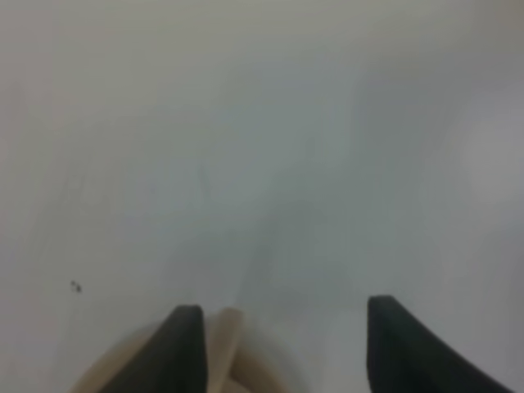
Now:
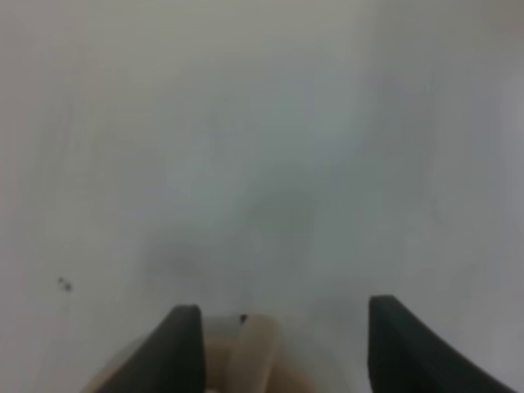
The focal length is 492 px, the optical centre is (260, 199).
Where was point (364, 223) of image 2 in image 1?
[313, 245]
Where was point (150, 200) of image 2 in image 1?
[146, 222]
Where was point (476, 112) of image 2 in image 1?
[398, 164]
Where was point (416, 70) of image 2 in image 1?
[354, 131]
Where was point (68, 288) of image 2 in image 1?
[78, 290]
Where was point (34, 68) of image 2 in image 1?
[61, 116]
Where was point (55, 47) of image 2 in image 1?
[78, 101]
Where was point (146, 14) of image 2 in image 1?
[151, 80]
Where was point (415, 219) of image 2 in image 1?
[352, 243]
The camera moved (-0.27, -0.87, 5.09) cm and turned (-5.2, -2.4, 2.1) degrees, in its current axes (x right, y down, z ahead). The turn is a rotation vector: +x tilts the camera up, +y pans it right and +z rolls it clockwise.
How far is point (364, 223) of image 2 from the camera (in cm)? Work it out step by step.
Match in image 1: (313, 245)
Lens distortion: small
With the camera's turn undone = (313, 245) rotated by (5.2, 2.4, -2.1) degrees = (335, 198)
Disparity in x = 335 − 364 = -29 px
Pixels from centre = 335 − 260 = 75 px
Depth = (focal length × move right − pixels from centre × move ahead) ÷ disparity = (492 × (-0.27) − 75 × 5.09) ÷ (-29) = (-132.84 − 381.75) ÷ (-29) = -514.59 ÷ (-29) = 17.7 cm
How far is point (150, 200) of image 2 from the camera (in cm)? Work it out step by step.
Match in image 1: (146, 222)
Lens distortion: small
With the camera's turn undone = (146, 222) rotated by (5.2, 2.4, -2.1) degrees = (168, 181)
Disparity in y = 181 − 200 = -19 px
Pixels from centre = 181 − 199 = -18 px
Depth = (focal length × move down − pixels from centre × move ahead) ÷ disparity = (492 × (-0.87) − (-18) × 5.09) ÷ (-19) = (-428.04 − (-91.62)) ÷ (-19) = -336.42 ÷ (-19) = 17.7 cm
